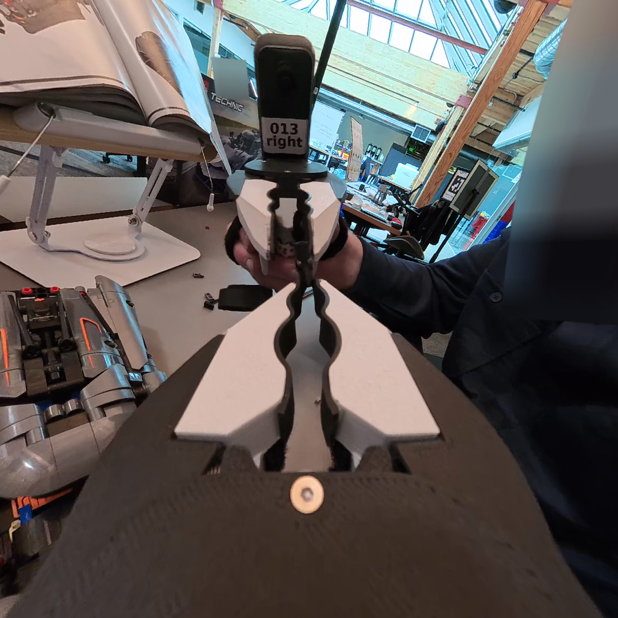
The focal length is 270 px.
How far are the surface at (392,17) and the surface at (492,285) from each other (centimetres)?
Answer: Straight line: 724.4 centimetres.
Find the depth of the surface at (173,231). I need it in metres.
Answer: Estimated at 0.519 metres.
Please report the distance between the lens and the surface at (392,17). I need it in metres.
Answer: Maybe 5.011 metres.
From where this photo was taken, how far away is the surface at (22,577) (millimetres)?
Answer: Estimated at 112 millimetres.
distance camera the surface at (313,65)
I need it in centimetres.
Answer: Approximately 19.7 centimetres.
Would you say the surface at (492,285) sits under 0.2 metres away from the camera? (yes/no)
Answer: no
